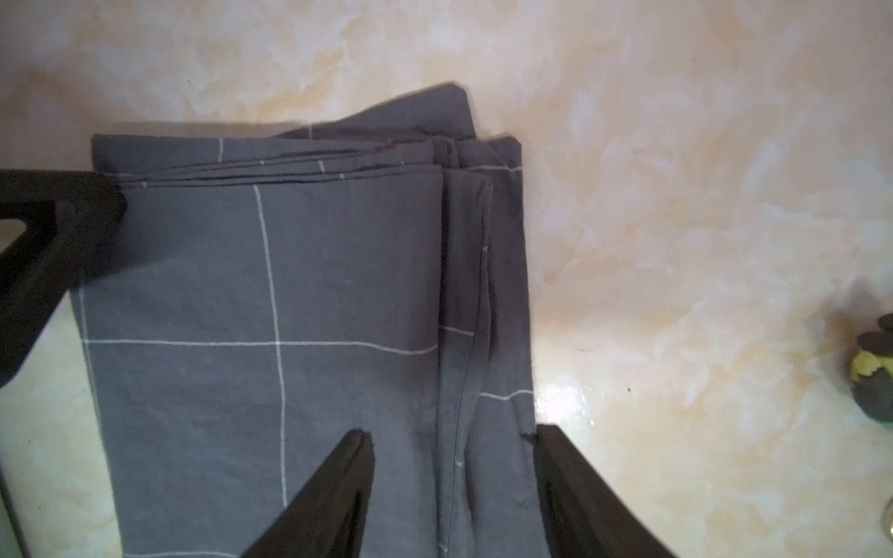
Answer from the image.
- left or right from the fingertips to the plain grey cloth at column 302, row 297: left
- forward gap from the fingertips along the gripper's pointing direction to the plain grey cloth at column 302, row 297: 2.1 in
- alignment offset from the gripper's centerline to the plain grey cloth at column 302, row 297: 2.5 in left, then 0.8 in up
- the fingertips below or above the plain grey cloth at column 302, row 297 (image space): below
